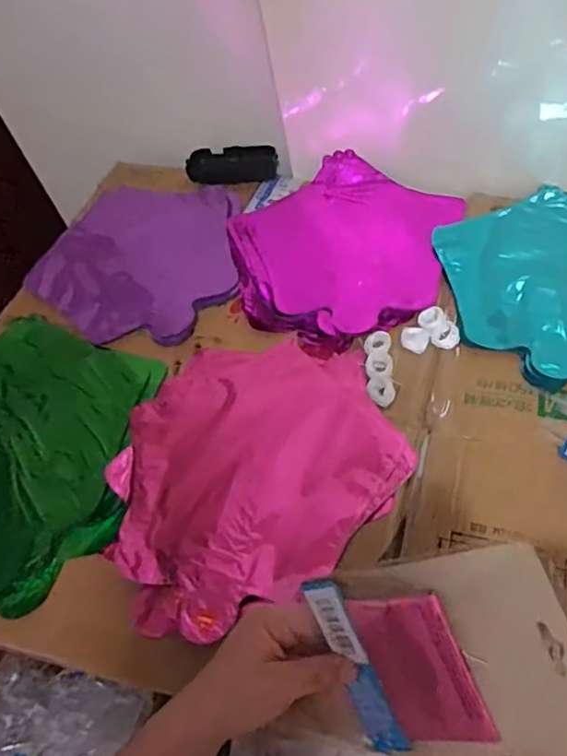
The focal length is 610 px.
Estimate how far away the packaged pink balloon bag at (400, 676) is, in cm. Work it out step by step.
Endpoints: (301, 587), (499, 739)
True span ≈ 14.0 cm
Apparent span = √((499 − 301)² + (739 − 587)²) = 250 px
Depth = focal length × true span ÷ apparent span = 610 × 14.0 ÷ 250 = 34.2 cm
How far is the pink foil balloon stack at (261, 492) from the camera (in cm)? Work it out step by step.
Endpoints: (105, 469), (415, 469)
True span ≈ 26.1 cm
Apparent span = 415 − 105 = 310 px
Depth = focal length × true span ÷ apparent span = 610 × 26.1 ÷ 310 = 51.4 cm
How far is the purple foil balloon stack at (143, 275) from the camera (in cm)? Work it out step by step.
Endpoints: (23, 281), (237, 281)
True span ≈ 23.3 cm
Apparent span = 237 − 23 = 214 px
Depth = focal length × true span ÷ apparent span = 610 × 23.3 ÷ 214 = 66.4 cm
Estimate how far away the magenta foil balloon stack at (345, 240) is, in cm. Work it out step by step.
Endpoints: (230, 219), (462, 219)
True span ≈ 25.0 cm
Apparent span = 462 − 230 = 232 px
Depth = focal length × true span ÷ apparent span = 610 × 25.0 ÷ 232 = 65.7 cm
